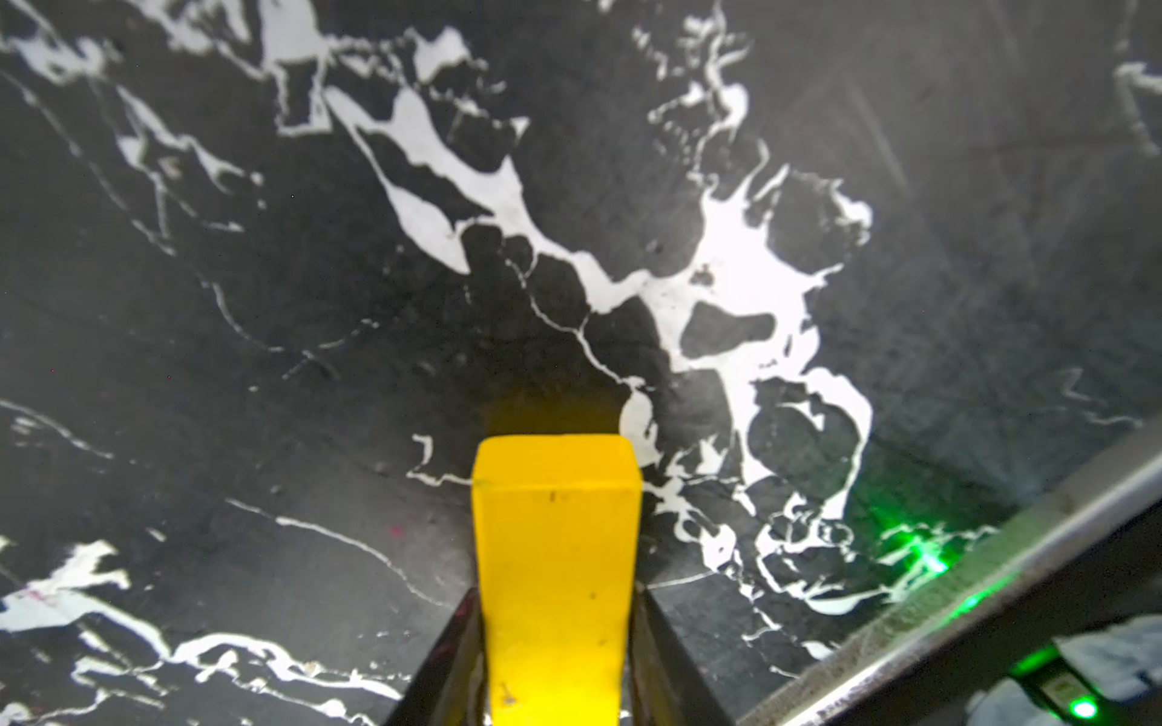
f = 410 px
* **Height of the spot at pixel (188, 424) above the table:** 0.0cm
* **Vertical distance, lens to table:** 7.1cm
